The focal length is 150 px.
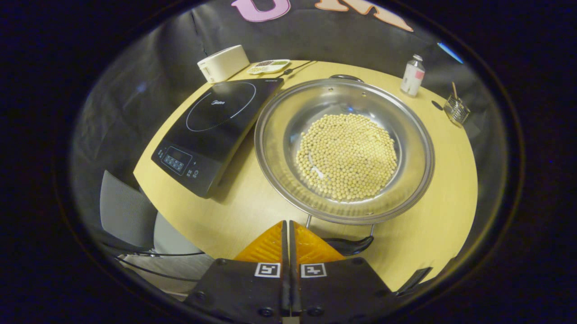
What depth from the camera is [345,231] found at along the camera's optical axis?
0.178m

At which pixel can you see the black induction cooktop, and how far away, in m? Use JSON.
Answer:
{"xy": [216, 130], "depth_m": 0.232}

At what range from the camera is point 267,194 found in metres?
0.220

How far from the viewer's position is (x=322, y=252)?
81 mm

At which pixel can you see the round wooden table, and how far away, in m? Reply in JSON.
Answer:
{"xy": [234, 211], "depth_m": 0.213}

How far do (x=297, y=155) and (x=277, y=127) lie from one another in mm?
62

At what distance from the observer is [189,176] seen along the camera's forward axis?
0.630 ft

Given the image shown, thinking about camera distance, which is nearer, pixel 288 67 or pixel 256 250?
pixel 256 250

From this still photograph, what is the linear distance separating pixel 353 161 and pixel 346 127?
3.17 inches

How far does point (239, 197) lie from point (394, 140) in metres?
0.300

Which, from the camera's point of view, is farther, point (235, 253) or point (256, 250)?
point (235, 253)

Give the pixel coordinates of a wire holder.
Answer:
(456,109)

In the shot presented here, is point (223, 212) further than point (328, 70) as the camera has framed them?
No

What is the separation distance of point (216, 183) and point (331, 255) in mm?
183

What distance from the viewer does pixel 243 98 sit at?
0.897 feet

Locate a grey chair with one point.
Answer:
(130, 216)

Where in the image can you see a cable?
[297,67]

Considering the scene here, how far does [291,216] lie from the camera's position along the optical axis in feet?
0.655

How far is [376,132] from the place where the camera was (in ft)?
0.758

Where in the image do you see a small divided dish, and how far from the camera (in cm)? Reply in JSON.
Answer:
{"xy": [269, 66], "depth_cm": 44.8}

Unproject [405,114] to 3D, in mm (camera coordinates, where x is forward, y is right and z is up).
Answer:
(180, 209, 104)

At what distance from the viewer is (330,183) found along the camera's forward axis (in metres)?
0.211

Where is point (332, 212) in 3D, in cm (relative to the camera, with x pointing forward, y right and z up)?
(14.9, 4.8, -6.0)
